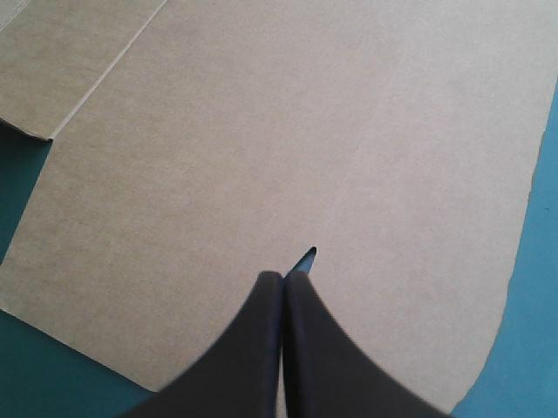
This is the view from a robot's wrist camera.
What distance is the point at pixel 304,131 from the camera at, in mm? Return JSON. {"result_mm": 270}
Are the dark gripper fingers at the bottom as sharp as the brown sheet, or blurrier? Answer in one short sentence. The gripper fingers are blurrier than the brown sheet.
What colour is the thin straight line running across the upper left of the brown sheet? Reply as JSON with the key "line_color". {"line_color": "white"}
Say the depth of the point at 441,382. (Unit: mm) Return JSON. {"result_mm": 208}
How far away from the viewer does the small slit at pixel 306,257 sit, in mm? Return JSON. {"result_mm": 235}
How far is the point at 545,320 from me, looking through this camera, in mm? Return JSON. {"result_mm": 220}
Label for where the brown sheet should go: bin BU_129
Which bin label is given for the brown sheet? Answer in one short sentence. The brown sheet should go to bin BU_129.
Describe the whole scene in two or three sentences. A large brown sheet that looks like cardboard or kraft paper lies over a teal-blue surface, which shows along the right side and at the lower left. A pale line crosses its upper left part, near a notch in its edge. Dark gripper fingers reach in from the bottom, near a small dark pointed mark on the sheet.
